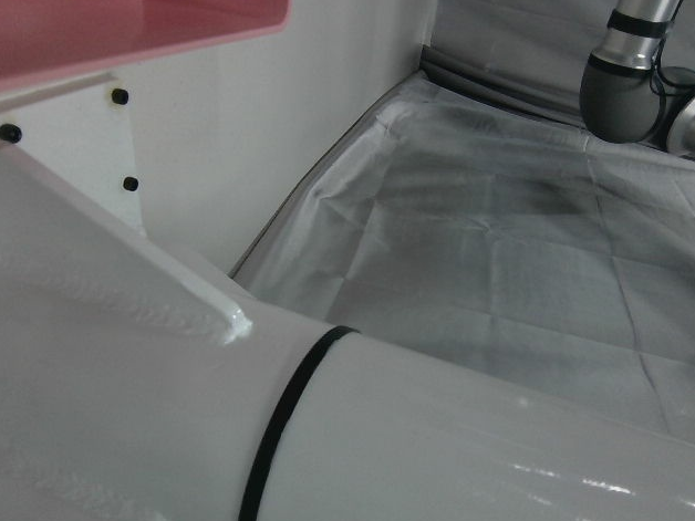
Would you say the spot at [640, 191] or the spot at [517, 347] is farther from the camera?
I'd go with the spot at [640, 191].
Does the spot at [411, 191] sit beyond the 1.8 m mark from the camera?
nope
Who's closer to the camera, the spot at [22, 75] or the spot at [91, 292]?
The spot at [22, 75].
How far apart are the spot at [411, 191] and the spot at [660, 35] in real space, point to point?
Approximately 0.411 m.
Estimate how far from the lens the spot at [660, 35] is.
Depth: 0.712 m.
How far is the spot at [457, 33] from where the picture was taken?
1.262 m from the camera.
